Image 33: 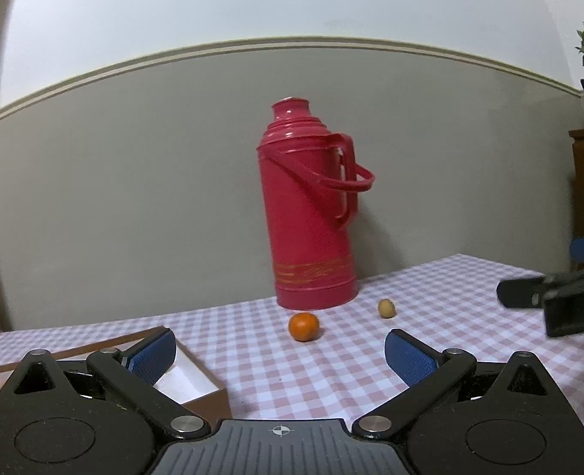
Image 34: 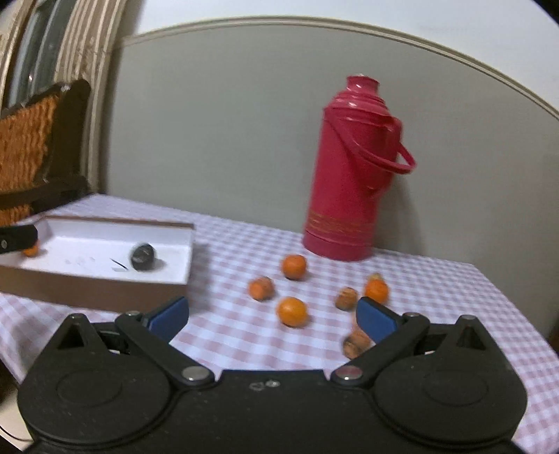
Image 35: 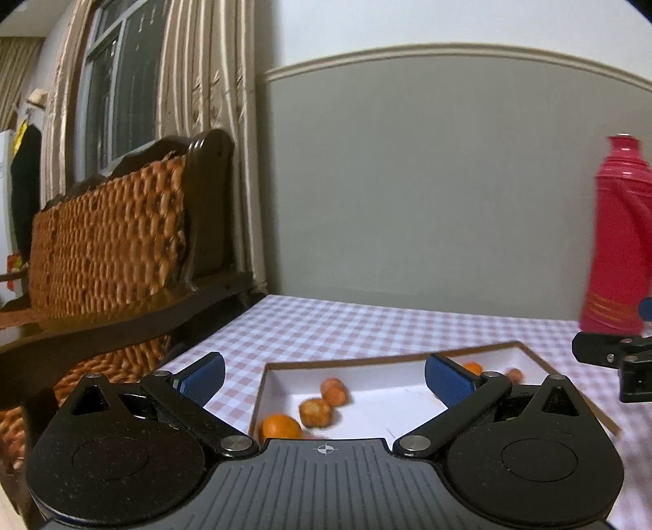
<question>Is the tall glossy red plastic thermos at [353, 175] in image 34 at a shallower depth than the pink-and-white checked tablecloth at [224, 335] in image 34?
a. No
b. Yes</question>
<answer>a.</answer>
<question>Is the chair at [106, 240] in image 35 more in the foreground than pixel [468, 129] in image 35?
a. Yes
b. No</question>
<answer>b.</answer>
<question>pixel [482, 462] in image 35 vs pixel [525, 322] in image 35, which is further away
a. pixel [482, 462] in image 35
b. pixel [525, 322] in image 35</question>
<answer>b.</answer>
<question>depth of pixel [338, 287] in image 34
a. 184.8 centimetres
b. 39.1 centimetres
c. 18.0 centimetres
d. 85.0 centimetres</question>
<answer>b.</answer>
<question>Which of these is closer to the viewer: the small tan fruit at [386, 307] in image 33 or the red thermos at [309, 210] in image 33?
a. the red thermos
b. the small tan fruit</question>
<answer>b.</answer>
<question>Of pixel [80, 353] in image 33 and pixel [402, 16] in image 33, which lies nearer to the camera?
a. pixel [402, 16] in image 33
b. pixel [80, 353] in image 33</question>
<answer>b.</answer>
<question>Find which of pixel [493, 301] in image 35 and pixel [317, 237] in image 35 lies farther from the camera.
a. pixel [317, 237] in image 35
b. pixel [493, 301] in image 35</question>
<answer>a.</answer>
